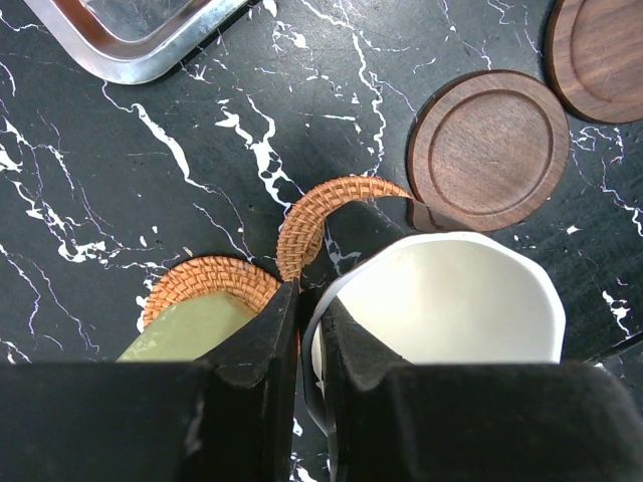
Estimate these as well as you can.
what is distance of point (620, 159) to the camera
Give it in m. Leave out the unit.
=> 0.226
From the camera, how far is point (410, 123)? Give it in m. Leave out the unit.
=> 0.221
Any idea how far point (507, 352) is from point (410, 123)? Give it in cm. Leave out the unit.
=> 13.6
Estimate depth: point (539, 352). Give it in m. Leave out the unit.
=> 0.128
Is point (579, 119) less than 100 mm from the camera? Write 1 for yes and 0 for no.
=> 0
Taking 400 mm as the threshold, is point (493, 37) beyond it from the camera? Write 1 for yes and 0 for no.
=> 0
